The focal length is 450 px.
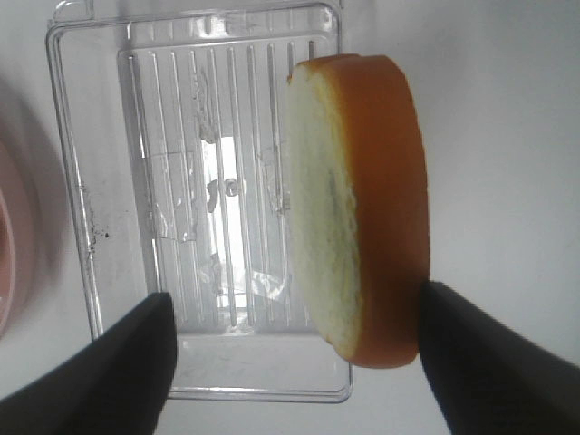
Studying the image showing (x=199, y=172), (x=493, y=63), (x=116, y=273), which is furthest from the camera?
(x=116, y=273)

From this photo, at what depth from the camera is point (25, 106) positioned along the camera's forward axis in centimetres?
26.4

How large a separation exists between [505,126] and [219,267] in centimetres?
17.5

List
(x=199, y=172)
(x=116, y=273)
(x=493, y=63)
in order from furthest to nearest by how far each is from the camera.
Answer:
(x=116, y=273) > (x=199, y=172) > (x=493, y=63)

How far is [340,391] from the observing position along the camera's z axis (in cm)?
22.7

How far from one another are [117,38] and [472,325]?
227 millimetres

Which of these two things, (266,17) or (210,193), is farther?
(210,193)

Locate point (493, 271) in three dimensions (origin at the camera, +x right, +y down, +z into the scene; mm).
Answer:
(112, 39, 251)

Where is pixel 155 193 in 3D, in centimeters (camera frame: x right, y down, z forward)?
(-7.8, -0.4, 26.5)

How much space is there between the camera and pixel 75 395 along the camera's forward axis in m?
0.072

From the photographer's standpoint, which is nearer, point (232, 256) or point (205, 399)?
point (205, 399)

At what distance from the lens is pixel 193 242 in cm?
27.0

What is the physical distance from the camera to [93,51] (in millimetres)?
250

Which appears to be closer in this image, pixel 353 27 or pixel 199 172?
pixel 353 27

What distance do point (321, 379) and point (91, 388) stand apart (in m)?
0.204

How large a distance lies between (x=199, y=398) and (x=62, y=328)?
0.114m

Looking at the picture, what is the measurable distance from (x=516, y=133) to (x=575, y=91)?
0.109ft

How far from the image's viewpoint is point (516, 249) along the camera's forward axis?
24.7cm

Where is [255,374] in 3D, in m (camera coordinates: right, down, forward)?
(-0.019, 0.098, 0.255)

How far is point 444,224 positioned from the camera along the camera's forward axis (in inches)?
9.80

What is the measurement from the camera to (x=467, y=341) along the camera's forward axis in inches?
3.64

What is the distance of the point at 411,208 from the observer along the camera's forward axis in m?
0.112

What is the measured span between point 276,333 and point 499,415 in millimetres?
205
